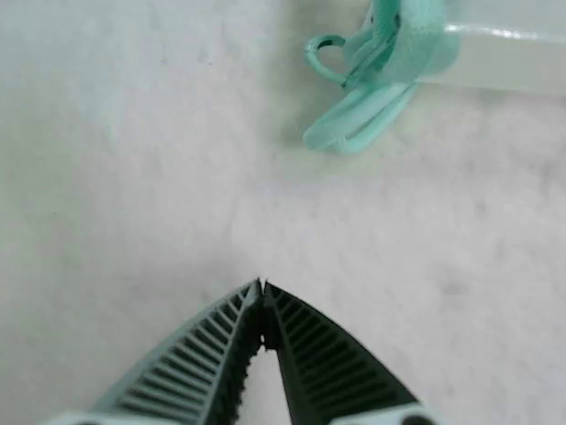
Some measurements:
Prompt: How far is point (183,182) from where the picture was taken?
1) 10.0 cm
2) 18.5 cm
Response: 2

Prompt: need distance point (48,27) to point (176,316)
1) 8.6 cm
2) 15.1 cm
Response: 2

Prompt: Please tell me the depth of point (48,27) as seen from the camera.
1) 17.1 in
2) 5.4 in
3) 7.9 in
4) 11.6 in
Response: 3

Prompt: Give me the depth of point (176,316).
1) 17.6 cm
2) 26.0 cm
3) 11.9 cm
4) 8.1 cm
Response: 1

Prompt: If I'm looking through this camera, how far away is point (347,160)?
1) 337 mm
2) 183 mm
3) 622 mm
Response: 2

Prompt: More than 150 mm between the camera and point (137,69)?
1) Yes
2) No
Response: 1

